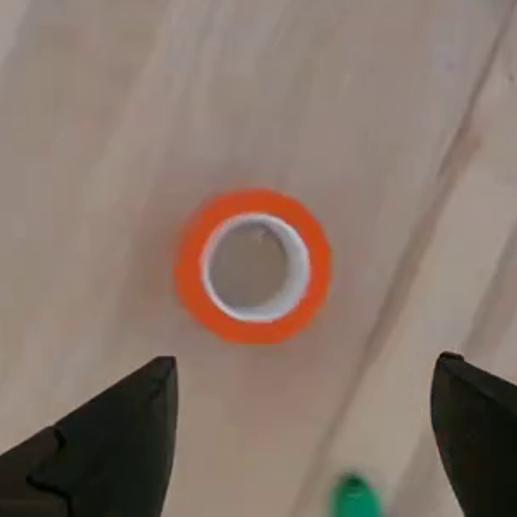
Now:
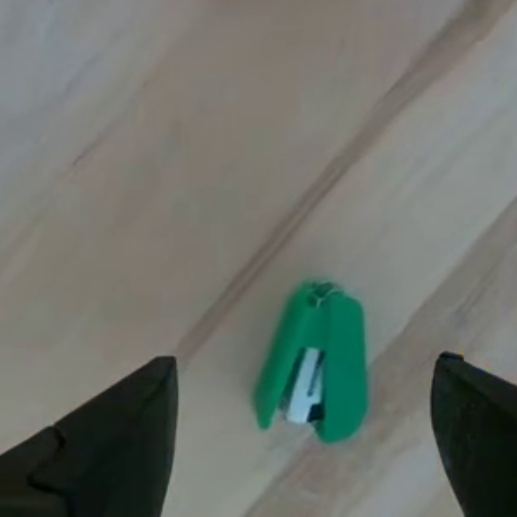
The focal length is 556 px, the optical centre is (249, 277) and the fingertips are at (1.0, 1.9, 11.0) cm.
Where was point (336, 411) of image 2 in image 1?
out of view
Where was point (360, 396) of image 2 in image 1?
out of view
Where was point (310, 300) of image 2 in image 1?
[347, 493]
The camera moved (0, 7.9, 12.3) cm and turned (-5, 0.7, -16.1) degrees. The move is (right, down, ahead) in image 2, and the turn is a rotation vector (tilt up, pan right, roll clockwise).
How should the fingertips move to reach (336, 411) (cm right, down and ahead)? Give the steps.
Match in image 1: out of view, so can't triangulate
Estimated depth ≈ 13.8 cm
Right of the camera = (x − centre x) × depth / focal length = (336 − 249) × 13.8 / 556 = 2.2 cm
Down from the camera = (y − centre y) × depth / focal length = (411 − 277) × 13.8 / 556 = 3.3 cm
From the fingertips = (right, down, depth) − fingertips = (2.2, 3.3, 13.8) − (1.0, 1.9, 11.0) = (1.2, 1.4, 2.8) cm
Would the fingertips close on that exact spot? no
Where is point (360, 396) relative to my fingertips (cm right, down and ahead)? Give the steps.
Match in image 1: out of view, so can't triangulate
Estimated depth ≈ 14.0 cm
Right of the camera = (x − centre x) × depth / focal length = (360 − 249) × 14.0 / 556 = 2.8 cm
Down from the camera = (y − centre y) × depth / focal length = (396 − 277) × 14.0 / 556 = 3.0 cm
From the fingertips = (right, down, depth) − fingertips = (2.8, 3.0, 14.0) − (1.0, 1.9, 11.0) = (1.8, 1.1, 3.0) cm
Would the fingertips close on that exact spot? no
